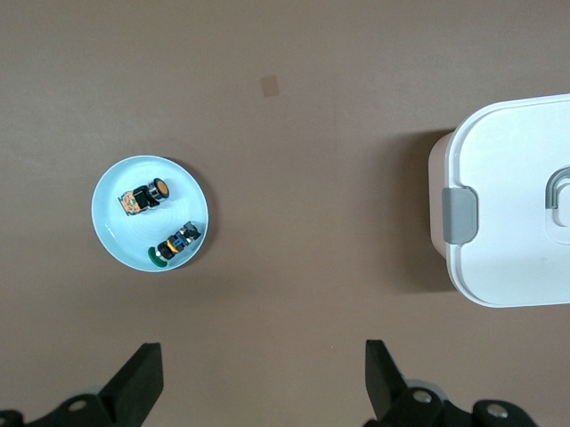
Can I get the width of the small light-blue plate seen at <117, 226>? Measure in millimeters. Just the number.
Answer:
186
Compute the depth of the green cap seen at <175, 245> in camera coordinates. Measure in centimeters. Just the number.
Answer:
52.4
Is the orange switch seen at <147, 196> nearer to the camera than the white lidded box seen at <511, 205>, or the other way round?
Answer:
white lidded box
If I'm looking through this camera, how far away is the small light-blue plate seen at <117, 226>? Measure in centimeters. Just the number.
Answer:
55.7
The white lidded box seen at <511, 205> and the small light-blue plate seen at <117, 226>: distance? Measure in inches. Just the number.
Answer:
21.8
